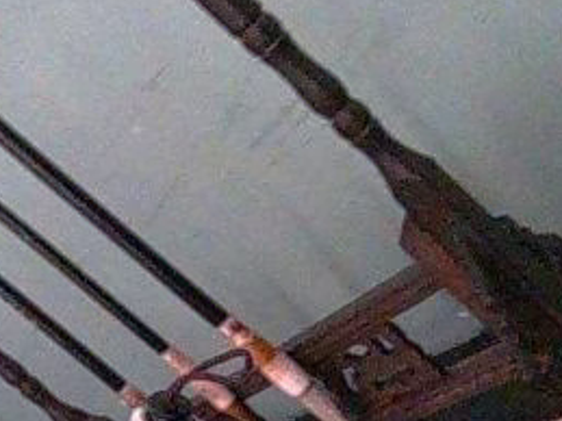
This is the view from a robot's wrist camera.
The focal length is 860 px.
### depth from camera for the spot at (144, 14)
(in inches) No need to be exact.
17

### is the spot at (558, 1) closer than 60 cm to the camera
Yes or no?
Yes

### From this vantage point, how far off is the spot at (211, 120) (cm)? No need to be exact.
45

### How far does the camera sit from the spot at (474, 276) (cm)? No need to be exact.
30

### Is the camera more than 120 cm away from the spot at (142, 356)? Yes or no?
No

